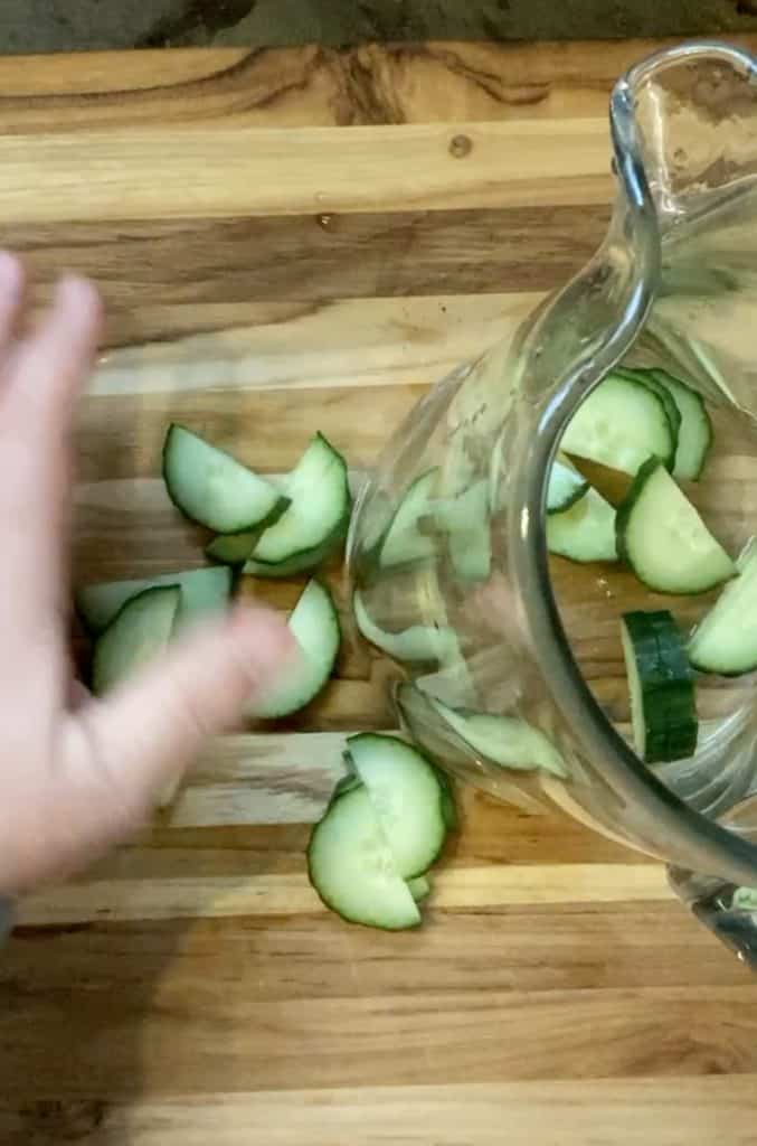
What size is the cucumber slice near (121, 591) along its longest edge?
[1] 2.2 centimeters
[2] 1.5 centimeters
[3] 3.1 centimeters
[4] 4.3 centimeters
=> [4]
